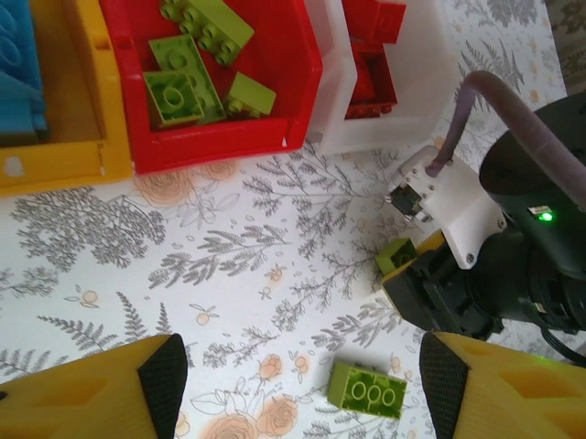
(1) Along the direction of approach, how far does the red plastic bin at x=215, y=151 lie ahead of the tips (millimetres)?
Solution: around 162 millimeters
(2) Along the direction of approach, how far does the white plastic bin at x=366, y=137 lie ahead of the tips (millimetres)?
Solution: around 221 millimeters
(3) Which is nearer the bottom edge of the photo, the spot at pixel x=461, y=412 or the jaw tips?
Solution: the spot at pixel x=461, y=412
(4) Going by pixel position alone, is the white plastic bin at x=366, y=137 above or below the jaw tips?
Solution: above
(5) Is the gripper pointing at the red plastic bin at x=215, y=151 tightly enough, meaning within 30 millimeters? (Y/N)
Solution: N
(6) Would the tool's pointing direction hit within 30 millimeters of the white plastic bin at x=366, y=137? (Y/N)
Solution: N
